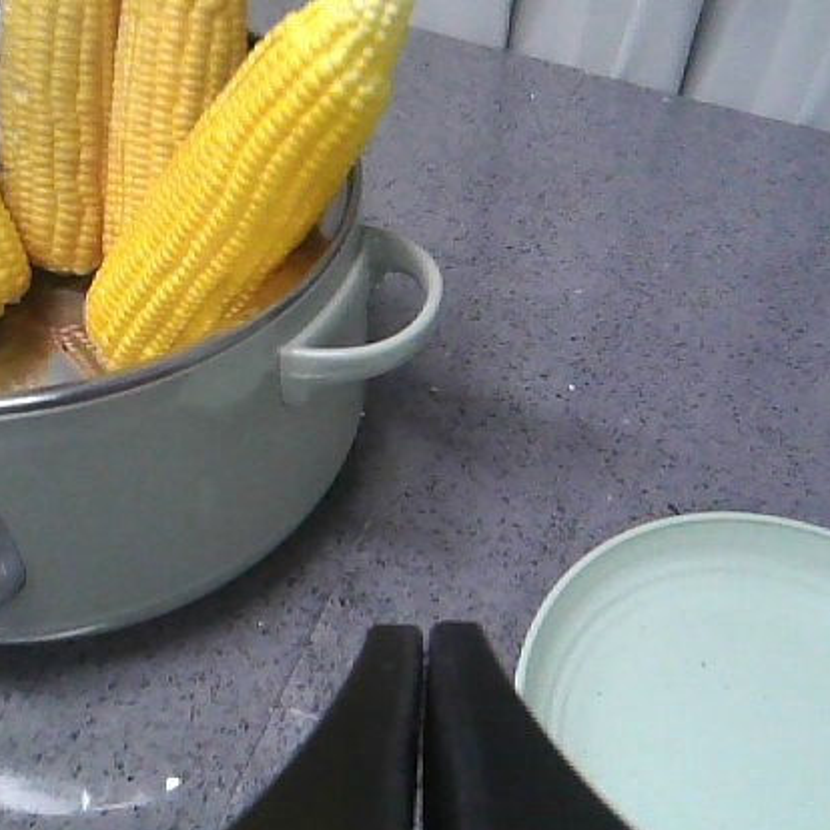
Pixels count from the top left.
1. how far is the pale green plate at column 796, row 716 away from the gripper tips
296 millimetres
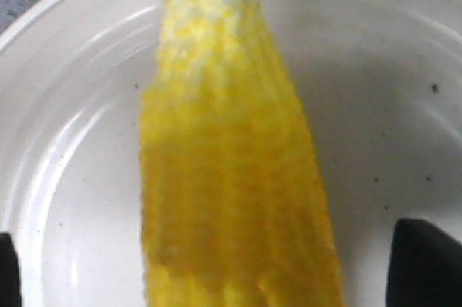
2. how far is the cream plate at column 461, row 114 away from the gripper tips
86 millimetres
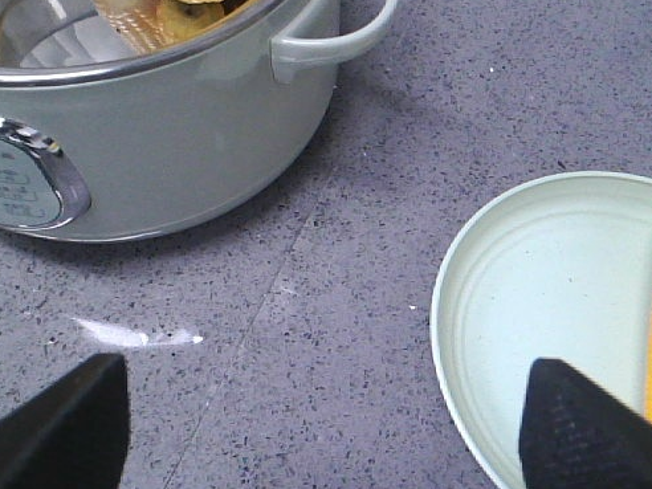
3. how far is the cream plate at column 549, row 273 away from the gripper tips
263 millimetres
